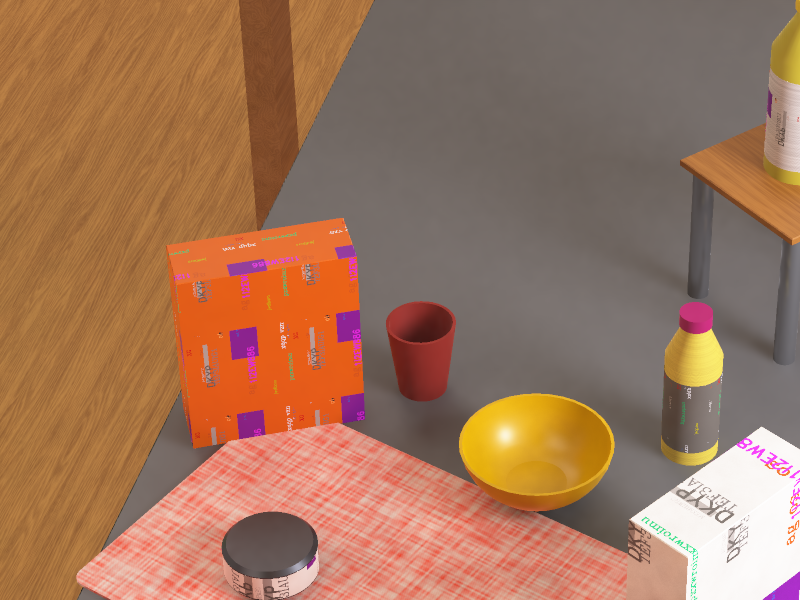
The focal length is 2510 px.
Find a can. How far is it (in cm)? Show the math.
Location: (270, 556)
Edge pixels: (222, 556), (318, 556)
Span in the image = 318 - 222 = 96 px
Physical span ≈ 8.4 cm
Depth = focal length · physical span / span in the image = 2510 · 8.4 / 96 = 219.6 cm
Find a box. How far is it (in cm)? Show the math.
Location: (267, 331)
Edge pixels: (177, 347), (359, 318)
Span in the image = √((359 - 177)² + (347 - 318)²) = 184 px
Physical span ≈ 17.0 cm
Depth = focal length · physical span / span in the image = 2510 · 17.0 / 184 = 231.9 cm
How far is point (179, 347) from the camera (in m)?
2.327
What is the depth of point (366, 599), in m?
2.194
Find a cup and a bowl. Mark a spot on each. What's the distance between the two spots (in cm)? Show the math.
Cup: at (421, 348), depth ≈ 235.6 cm
Bowl: at (536, 450), depth ≈ 233.2 cm
Gap in the image plane ≈ 14.2 cm
Depth gap = 235.6 - 233.2 = 2.4 cm
Total distance = √(gap in the image plane² + depth gap²) = √(14.2² + 2.4²) = 14.4 cm
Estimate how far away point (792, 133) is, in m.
2.361
